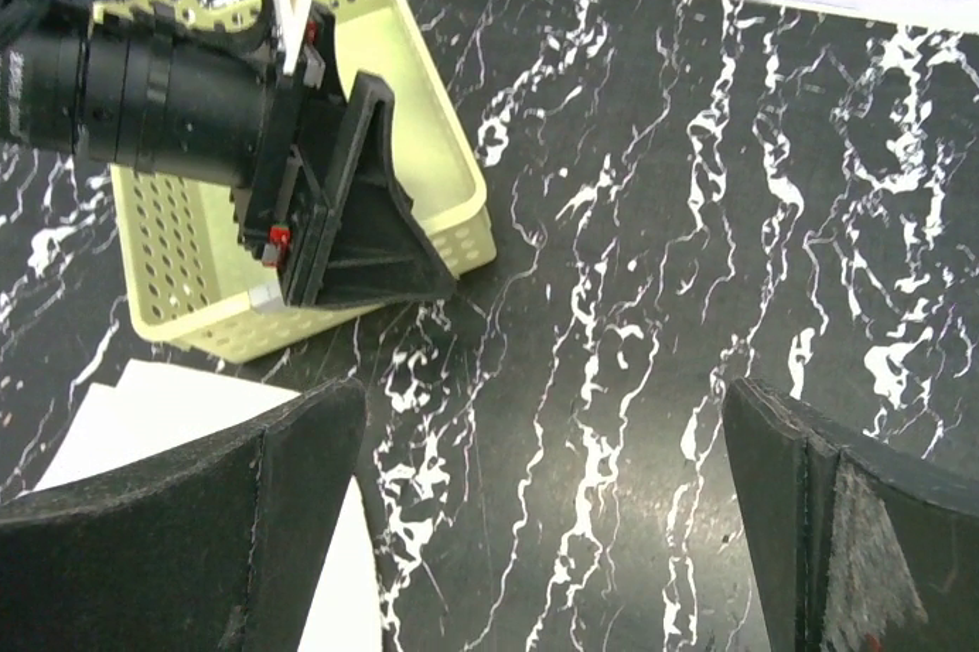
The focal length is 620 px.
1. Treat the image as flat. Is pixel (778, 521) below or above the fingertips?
below
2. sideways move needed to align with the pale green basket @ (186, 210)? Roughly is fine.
0.26 metres left
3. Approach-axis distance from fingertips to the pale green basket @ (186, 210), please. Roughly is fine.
approximately 0.26 metres
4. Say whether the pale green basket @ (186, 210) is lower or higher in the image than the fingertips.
higher
